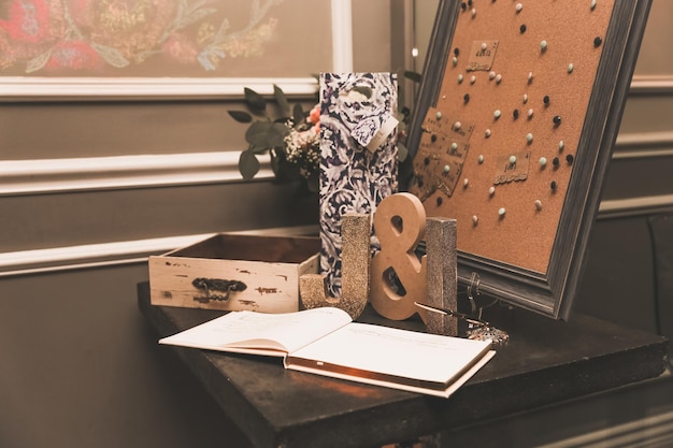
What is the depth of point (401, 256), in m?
1.100
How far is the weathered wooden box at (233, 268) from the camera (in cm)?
122.5
